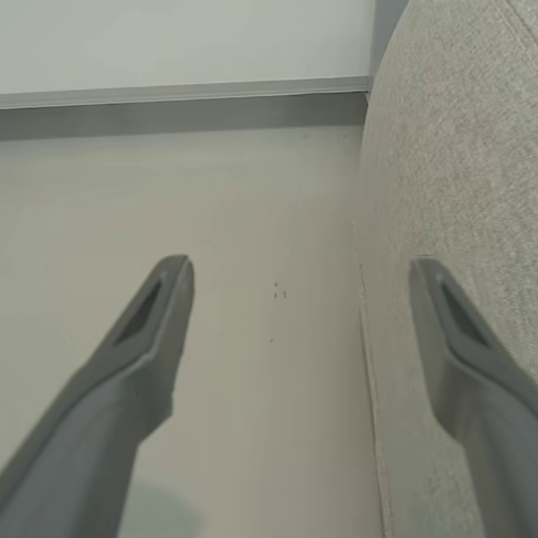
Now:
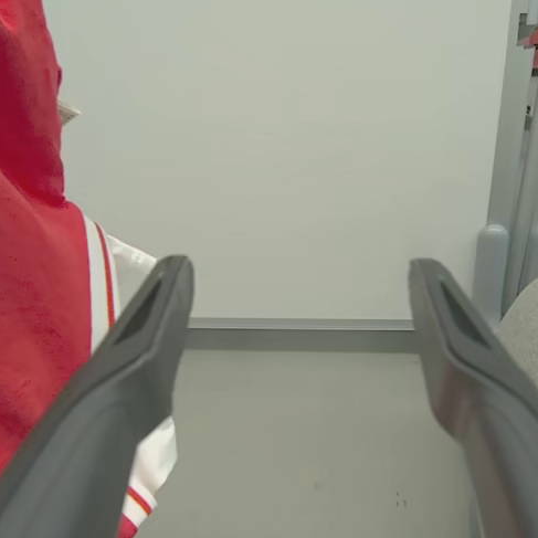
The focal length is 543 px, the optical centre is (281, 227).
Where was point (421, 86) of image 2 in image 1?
out of view
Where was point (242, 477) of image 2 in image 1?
[80, 282]
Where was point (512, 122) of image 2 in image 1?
out of view
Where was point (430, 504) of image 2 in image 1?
[311, 291]
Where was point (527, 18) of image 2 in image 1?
out of view
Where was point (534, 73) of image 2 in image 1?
out of view
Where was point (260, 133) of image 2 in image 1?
out of view
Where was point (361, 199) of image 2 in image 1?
out of view
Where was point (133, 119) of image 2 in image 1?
out of view
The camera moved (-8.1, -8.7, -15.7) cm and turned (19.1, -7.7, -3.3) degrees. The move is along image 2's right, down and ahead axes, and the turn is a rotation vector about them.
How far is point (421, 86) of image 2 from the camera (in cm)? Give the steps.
Match in image 1: out of view, so can't triangulate
Depth by eye: about 62.3 cm
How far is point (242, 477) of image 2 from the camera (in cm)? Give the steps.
Match in image 1: (80, 282)
Lens distortion: small
Corrected for the turn = (80, 282) rotated by (-19.1, 7.7, 3.3) degrees = (138, 462)
Shift in x = 138 - 242 = -104 px
Pixels from centre = 138 - 281 = -143 px
Depth = (focal length * move right - pixels from centre * move ahead) / shift = (543 * (-8.1) - (-143) * (-15.7)) / (-104) = (-4398.3 - 2245.1) / (-104) = -6643.4 / (-104) = 63.9 cm
